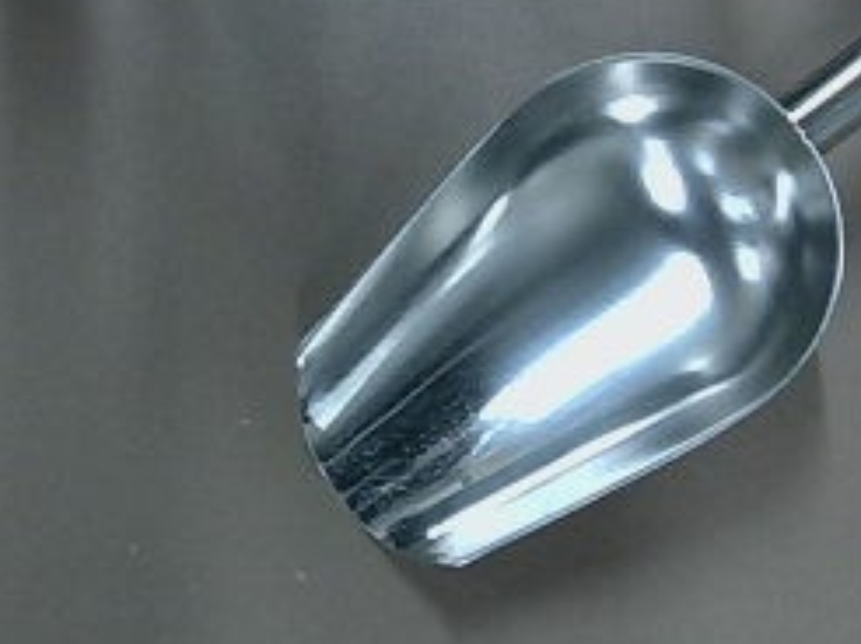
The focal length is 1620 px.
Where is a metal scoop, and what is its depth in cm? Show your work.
Location: (617, 274)
Endpoints: (593, 65), (825, 323)
Size in the image = sqrt((825 - 593)**2 + (323 - 65)**2) = 347 px
True size ~ 8.7 cm
Depth = focal length * true size / size in the image = 1620 * 8.7 / 347 = 40.6 cm
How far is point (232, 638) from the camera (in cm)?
41.7
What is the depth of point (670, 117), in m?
0.41
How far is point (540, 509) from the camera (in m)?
0.41
